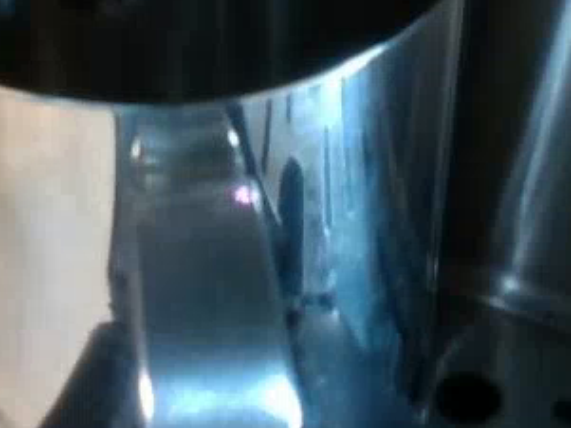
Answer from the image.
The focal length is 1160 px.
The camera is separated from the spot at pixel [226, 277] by 3.8 in.
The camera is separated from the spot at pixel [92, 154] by 4.5 in.
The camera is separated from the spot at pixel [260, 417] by 3.5 in.
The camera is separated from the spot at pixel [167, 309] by 3.7 in.
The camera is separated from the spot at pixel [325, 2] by 7.4 in.
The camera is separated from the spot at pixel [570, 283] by 8.1 in.
